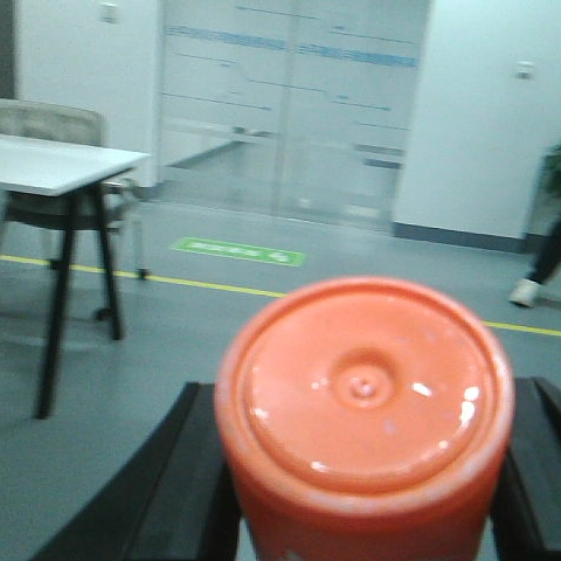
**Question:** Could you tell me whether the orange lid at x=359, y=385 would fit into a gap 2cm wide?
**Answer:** no

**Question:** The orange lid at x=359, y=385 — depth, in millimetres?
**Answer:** 87mm

